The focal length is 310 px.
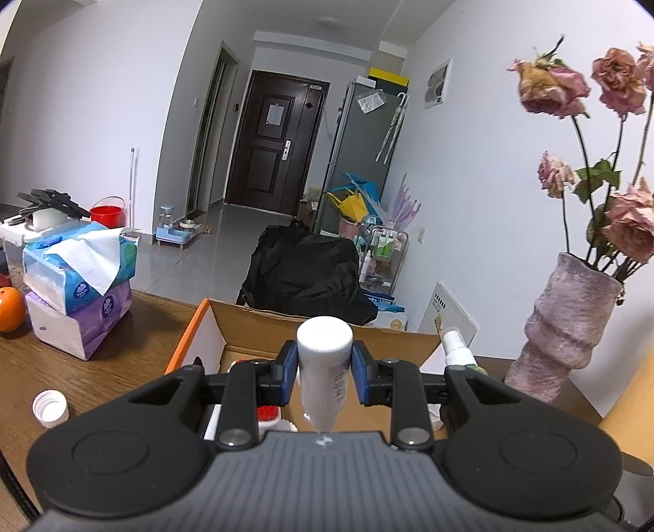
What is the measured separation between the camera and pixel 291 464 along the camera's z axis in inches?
2.01

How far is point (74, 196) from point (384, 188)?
2.969 metres

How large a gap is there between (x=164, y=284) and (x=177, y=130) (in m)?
1.414

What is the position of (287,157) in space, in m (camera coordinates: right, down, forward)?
(-0.540, -1.645, 4.150)

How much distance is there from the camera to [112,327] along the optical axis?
31.9 centimetres

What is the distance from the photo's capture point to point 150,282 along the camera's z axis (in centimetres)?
180.5

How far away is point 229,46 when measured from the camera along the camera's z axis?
2622 millimetres

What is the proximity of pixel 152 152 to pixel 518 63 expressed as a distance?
8.463ft

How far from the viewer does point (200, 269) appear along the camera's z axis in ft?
7.136

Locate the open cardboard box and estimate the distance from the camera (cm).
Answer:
(213, 326), 33.2 cm

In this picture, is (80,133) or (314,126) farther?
(314,126)

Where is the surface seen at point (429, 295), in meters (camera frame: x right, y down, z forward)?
(0.505, 0.109, 1.427)

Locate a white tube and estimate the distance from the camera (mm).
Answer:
[325,364], 129 mm

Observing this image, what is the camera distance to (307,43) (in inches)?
130.46

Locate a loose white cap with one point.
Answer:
[52, 407]

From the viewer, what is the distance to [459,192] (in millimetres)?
1305

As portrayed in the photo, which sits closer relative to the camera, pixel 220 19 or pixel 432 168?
pixel 432 168

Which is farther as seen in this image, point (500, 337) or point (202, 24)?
point (202, 24)

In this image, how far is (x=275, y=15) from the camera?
266.8cm

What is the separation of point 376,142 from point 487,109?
1.561 meters
